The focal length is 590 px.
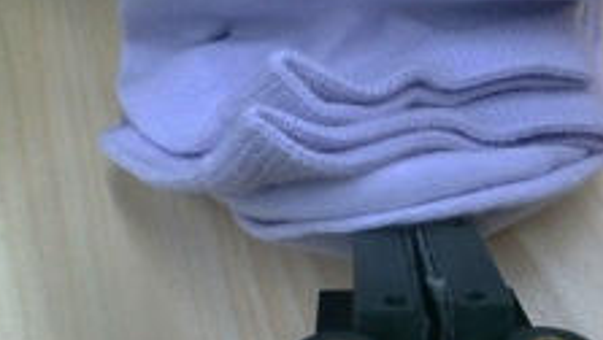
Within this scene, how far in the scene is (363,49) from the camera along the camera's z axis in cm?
10.5

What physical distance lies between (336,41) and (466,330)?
0.060m

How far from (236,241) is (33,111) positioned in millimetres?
67

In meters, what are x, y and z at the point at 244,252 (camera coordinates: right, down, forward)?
(-0.012, 0.017, 0.122)

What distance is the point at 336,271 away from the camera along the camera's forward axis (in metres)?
0.116

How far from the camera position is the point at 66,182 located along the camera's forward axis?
0.140m

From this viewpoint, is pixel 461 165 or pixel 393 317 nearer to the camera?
pixel 393 317

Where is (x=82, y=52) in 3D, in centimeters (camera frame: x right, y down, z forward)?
(-5.7, -3.0, 16.4)

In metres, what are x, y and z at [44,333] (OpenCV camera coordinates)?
(-0.051, 0.033, 0.119)

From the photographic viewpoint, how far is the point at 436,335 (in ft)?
0.220

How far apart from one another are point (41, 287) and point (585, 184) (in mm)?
115

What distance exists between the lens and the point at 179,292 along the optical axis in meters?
0.120

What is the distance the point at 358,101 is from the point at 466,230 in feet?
0.088

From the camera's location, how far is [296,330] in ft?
0.363

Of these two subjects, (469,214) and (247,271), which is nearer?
(469,214)

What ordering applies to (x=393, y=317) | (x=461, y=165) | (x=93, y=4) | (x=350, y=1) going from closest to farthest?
(x=393, y=317)
(x=461, y=165)
(x=350, y=1)
(x=93, y=4)

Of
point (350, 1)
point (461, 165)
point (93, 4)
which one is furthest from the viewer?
point (93, 4)

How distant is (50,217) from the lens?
0.135 meters

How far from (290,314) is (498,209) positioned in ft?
0.152

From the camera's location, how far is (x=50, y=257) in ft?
0.424

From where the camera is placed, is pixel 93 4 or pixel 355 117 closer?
pixel 355 117

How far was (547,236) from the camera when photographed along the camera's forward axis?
11.3 cm
